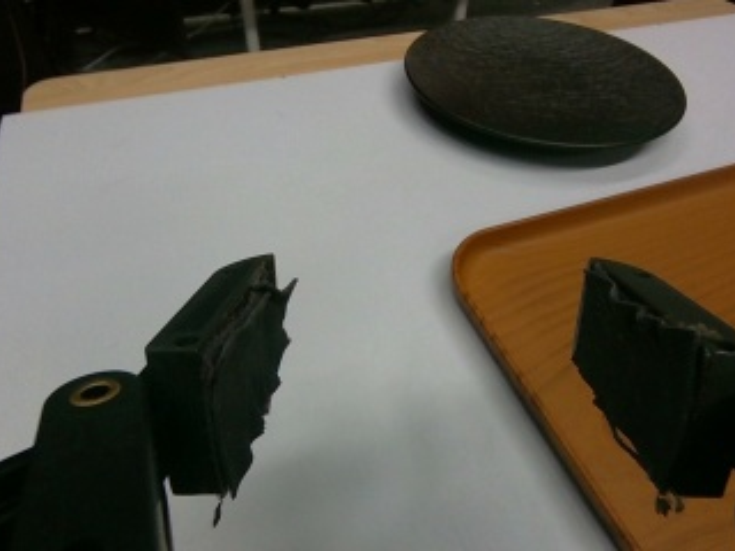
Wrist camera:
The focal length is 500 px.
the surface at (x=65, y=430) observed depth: 2.4 in
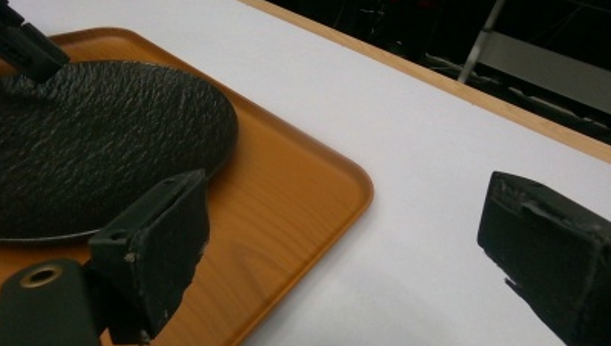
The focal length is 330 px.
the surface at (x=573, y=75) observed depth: 62.9 in
